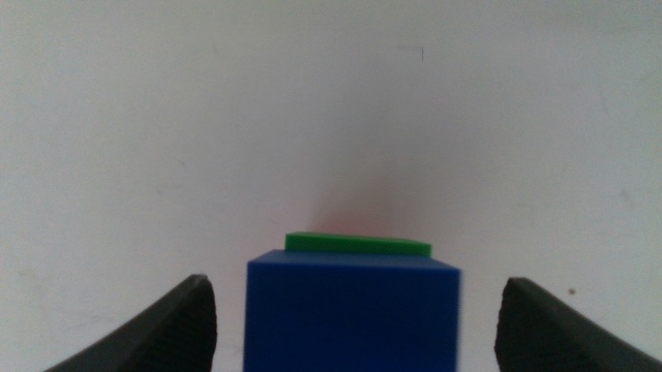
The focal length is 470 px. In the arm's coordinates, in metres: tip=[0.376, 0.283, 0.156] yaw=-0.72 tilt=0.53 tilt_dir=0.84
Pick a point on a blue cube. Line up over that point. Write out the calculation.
Blue cube: pixel (352, 314)
Where the gripper would land: (351, 312)
Error right in the image ≈ 0.001 m
Error up in the image ≈ -0.001 m
Image right, in the arm's axes = (cos(yaw), sin(yaw)) = (cos(-0.72), sin(-0.72)) = (0.752, -0.659)
Image up, in the arm's axes = (-sin(yaw), cos(yaw)) = (0.659, 0.752)
Move = error right × image right + error up × image up = 0.001 × (0.752, -0.659) + (-0.001) × (0.659, 0.752) = (0.000, -0.001) m
Goal = tip + move = (0.376, 0.283) + (0.000, -0.001) = (0.376, 0.282) m
Length of the move = √(0.000² + (-0.001)²) = 0.001 m
Already lined up (within 0.02 m)? 0.001 < 0.02, so yes
